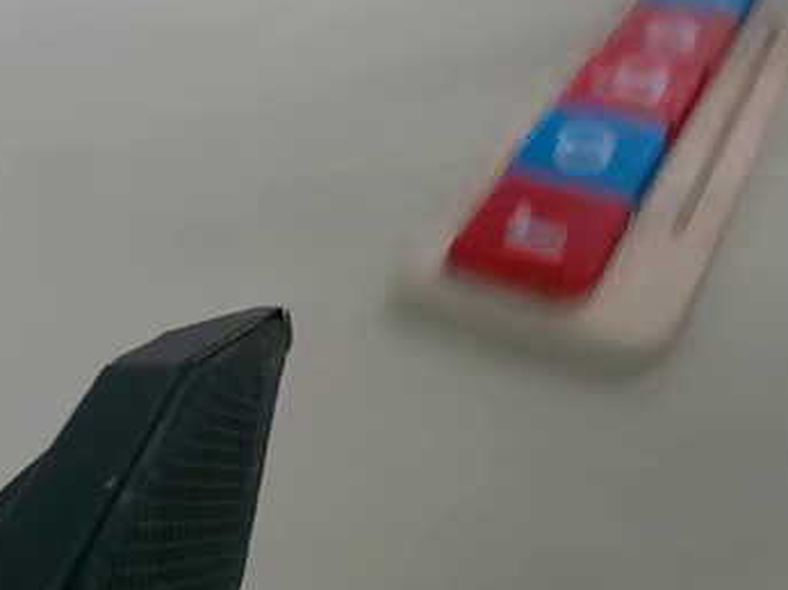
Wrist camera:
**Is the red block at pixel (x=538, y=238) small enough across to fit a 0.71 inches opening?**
No.

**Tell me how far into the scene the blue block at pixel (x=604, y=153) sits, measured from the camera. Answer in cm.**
The camera is 21.2 centimetres from the blue block at pixel (x=604, y=153).

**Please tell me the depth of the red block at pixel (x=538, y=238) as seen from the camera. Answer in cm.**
Estimated at 19.3 centimetres.

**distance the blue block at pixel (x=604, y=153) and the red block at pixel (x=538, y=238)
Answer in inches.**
Best guess: 1.3 inches.

